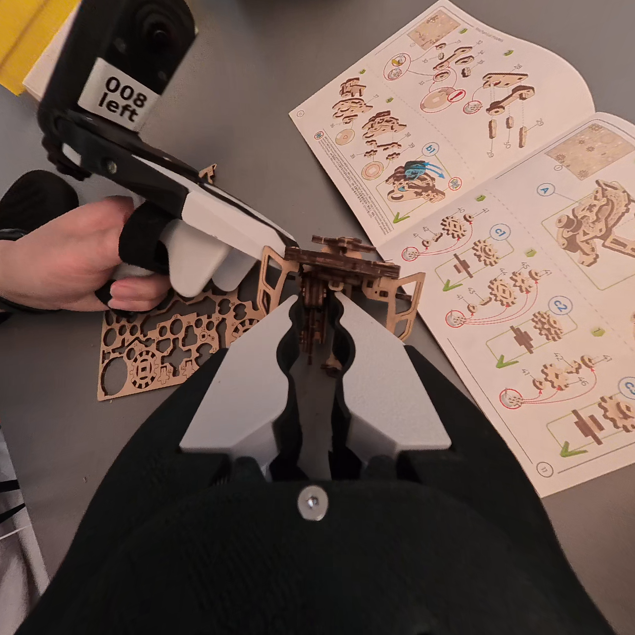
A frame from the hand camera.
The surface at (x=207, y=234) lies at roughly 145 millimetres from the camera.
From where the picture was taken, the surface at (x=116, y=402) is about 218 millimetres away.
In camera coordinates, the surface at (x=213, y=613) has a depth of 39 millimetres.
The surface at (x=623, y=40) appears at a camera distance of 154 millimetres.
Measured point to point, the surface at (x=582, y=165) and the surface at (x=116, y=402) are 351 millimetres apart.
